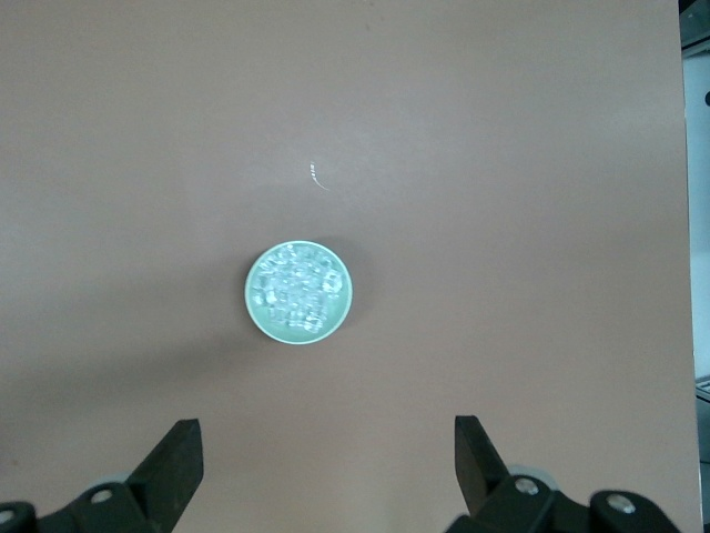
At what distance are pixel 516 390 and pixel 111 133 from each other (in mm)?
686

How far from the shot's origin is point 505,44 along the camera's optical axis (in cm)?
61.0

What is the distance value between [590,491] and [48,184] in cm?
94.9

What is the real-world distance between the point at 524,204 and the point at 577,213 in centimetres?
9.2

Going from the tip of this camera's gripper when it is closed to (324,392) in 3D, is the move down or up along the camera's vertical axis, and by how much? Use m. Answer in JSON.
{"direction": "down", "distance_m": 0.122}

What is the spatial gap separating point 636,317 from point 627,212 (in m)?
0.174

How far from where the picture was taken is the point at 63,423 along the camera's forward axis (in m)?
0.569

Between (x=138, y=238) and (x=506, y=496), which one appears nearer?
(x=506, y=496)

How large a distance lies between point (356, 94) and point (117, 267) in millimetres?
392

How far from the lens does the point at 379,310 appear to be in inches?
24.63

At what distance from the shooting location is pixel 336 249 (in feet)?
1.978

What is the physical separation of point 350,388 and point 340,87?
425 mm

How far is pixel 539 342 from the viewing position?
67.7 cm

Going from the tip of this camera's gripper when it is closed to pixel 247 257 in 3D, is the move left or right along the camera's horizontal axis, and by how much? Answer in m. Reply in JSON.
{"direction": "left", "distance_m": 0.138}

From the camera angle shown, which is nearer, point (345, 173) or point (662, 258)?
point (345, 173)

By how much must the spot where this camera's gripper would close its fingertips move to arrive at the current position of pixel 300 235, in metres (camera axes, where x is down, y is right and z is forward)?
(-0.104, -0.068, 0.429)

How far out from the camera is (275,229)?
586 mm

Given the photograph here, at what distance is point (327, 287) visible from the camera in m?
0.574

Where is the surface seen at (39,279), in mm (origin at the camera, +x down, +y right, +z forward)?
(14, -407, 543)

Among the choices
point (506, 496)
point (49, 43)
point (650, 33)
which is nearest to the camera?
point (506, 496)

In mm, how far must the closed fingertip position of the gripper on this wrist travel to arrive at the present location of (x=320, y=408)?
489

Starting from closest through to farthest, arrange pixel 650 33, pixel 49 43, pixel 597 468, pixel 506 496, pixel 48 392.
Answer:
pixel 506 496
pixel 49 43
pixel 48 392
pixel 650 33
pixel 597 468

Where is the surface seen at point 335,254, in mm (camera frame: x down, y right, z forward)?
(-19, -31, 603)

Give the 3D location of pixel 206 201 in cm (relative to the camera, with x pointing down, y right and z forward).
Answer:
(-8.8, -19.9, 56.7)

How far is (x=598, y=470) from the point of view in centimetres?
72.8

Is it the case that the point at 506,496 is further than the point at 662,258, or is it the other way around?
the point at 662,258

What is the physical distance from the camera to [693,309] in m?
0.784
